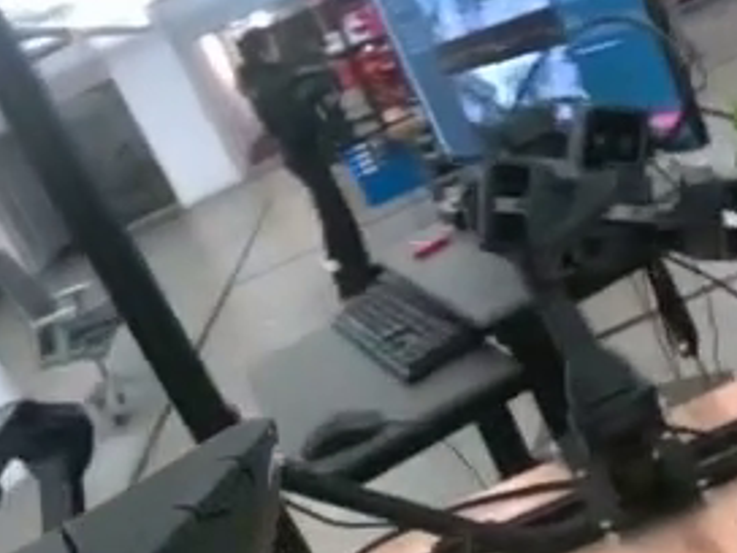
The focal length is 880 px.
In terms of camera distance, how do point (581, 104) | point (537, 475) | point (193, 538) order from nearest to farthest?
point (193, 538)
point (581, 104)
point (537, 475)

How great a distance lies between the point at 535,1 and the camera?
3.871 feet

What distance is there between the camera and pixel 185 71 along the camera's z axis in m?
5.141

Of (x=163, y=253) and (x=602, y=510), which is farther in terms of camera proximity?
(x=163, y=253)

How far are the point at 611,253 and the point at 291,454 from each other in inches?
30.11

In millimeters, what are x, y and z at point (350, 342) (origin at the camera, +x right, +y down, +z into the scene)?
(-28, 120, 1572)

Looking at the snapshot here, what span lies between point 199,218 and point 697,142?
4.351 meters

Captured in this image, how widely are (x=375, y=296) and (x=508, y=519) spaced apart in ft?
2.381

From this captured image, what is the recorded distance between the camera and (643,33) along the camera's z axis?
1.034 meters

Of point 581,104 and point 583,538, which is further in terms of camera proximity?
point 583,538

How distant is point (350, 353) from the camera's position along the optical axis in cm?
151.9

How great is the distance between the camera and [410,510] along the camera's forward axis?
2.950 feet

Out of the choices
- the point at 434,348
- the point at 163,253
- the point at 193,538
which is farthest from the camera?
the point at 163,253

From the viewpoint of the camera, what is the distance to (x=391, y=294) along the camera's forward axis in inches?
63.60

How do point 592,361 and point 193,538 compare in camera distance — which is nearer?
point 193,538

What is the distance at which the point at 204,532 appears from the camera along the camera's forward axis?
0.081 meters

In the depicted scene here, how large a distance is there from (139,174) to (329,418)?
13.618 ft

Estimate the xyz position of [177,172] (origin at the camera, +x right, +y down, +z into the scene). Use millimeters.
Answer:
(-1082, -591, 5150)

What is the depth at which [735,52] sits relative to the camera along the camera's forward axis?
15.873 feet

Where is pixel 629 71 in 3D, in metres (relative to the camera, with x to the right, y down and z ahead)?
(0.330, -0.256, 1.091)

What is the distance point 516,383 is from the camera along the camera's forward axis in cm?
119.8

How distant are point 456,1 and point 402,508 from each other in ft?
2.665
